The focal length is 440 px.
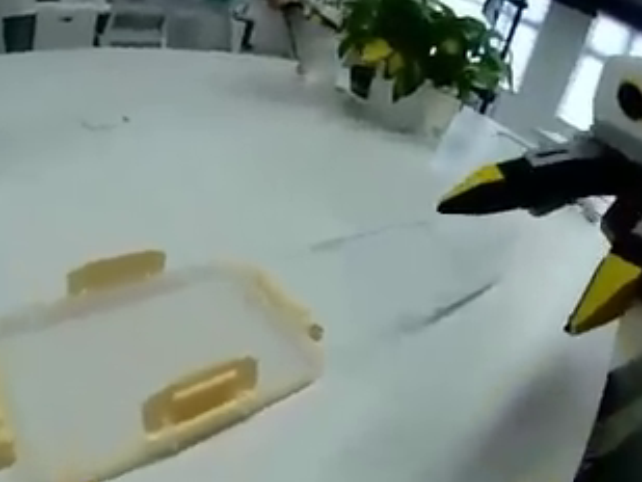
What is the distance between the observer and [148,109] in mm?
570

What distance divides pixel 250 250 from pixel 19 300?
6.83 inches

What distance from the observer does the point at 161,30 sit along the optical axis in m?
2.669

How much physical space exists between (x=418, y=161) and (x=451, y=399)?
1.705ft

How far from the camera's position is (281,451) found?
19.1 centimetres

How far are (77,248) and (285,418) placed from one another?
18.5 centimetres

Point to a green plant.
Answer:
(424, 44)

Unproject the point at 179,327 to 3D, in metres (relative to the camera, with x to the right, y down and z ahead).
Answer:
(-0.081, 0.048, 0.240)

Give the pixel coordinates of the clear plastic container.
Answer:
(138, 366)

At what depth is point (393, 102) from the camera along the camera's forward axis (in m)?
0.831

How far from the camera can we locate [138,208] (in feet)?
1.109

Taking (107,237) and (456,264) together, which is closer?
(107,237)

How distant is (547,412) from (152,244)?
12.41 inches

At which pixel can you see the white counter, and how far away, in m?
(266, 175), 0.465 m

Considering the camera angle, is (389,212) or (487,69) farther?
(487,69)

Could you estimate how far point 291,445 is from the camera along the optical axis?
196mm

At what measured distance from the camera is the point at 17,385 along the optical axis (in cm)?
16.8

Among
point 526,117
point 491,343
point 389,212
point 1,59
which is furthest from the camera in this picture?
point 526,117

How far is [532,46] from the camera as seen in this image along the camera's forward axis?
5000 millimetres

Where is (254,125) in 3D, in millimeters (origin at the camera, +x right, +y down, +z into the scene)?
(-94, -167, 613)
